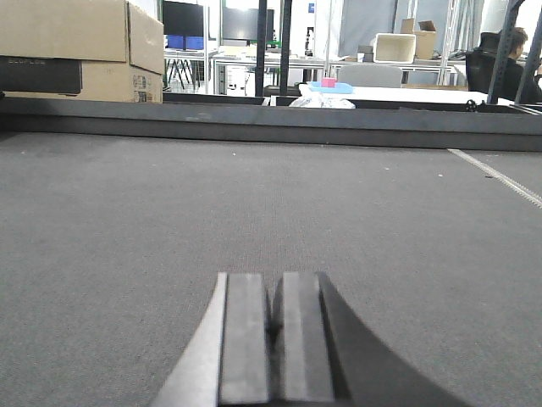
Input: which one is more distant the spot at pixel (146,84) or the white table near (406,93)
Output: The white table near (406,93)
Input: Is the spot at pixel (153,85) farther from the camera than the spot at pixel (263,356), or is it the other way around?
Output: The spot at pixel (153,85)
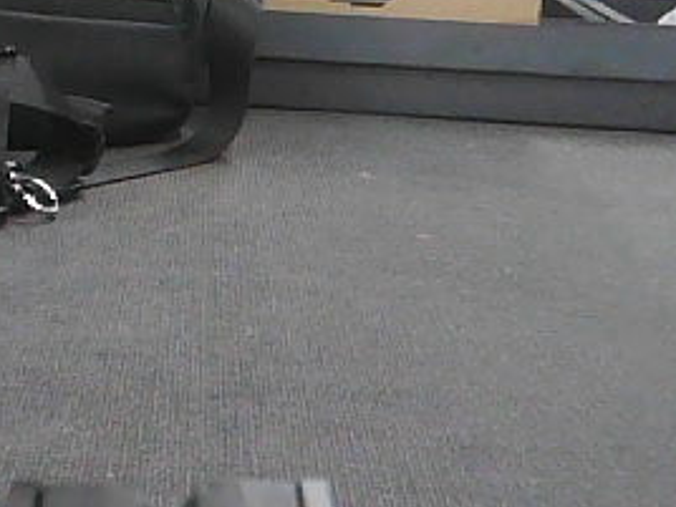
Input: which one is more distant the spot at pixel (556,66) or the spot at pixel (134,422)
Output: The spot at pixel (556,66)
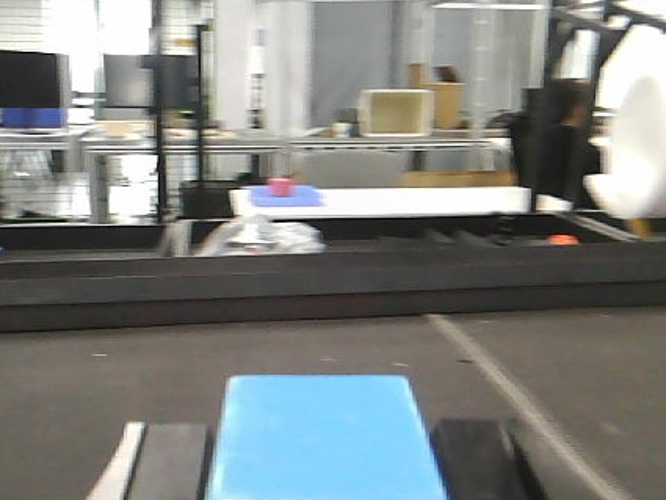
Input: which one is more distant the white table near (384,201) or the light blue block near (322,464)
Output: The white table
